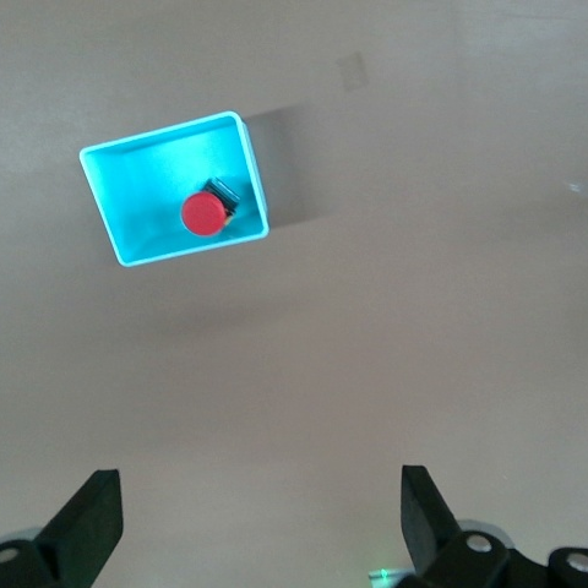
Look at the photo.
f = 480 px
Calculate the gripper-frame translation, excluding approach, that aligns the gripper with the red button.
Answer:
left 68 mm / up 113 mm
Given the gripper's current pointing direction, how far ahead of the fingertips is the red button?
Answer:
approximately 260 mm
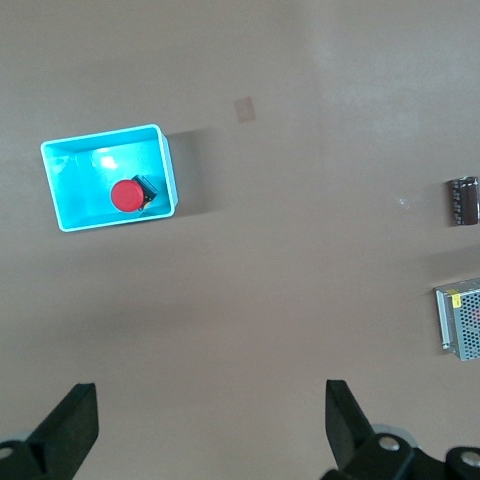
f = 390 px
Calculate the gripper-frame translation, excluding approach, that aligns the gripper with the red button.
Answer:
left 121 mm / up 95 mm
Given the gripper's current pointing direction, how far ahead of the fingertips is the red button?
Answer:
approximately 302 mm
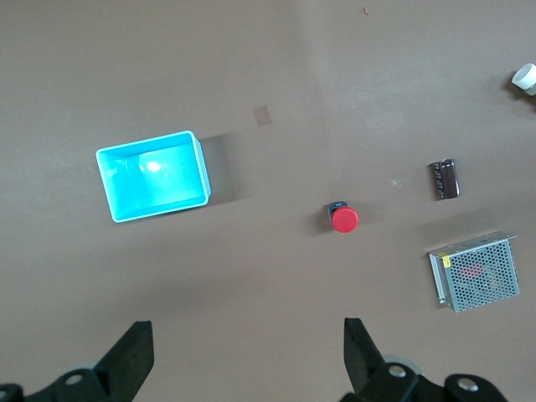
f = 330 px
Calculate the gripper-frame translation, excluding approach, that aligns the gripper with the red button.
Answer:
right 120 mm / up 14 mm
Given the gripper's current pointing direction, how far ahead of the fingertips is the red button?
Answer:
approximately 319 mm
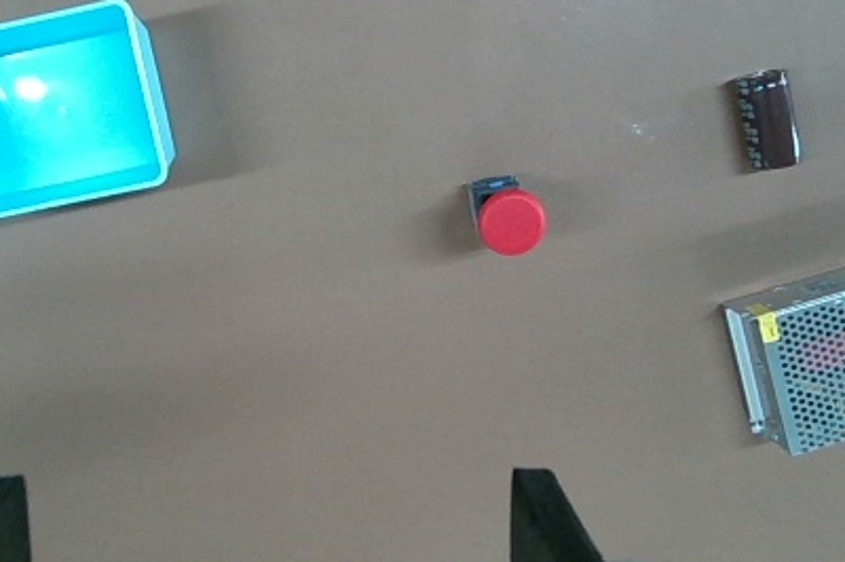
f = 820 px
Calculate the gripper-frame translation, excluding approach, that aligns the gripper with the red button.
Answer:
right 121 mm / up 12 mm
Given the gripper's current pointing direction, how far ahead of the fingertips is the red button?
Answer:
approximately 320 mm
